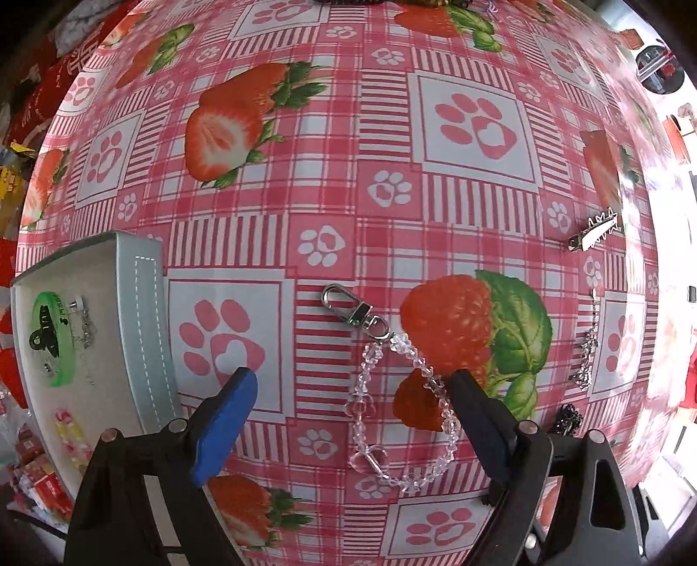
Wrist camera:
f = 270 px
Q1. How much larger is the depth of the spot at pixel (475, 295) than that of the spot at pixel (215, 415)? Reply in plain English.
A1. Around 40 millimeters deeper.

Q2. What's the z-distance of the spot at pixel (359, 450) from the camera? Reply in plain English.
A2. About 118 millimeters from the camera.

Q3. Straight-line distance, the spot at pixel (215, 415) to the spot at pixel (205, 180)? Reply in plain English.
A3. Close to 113 millimeters.

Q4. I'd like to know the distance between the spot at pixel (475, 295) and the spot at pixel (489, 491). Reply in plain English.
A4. Straight line: 121 millimeters.

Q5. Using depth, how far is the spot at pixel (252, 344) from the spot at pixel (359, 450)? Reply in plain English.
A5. Best guess: 74 millimeters.

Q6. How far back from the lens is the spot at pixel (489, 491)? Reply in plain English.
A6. About 114 millimeters.

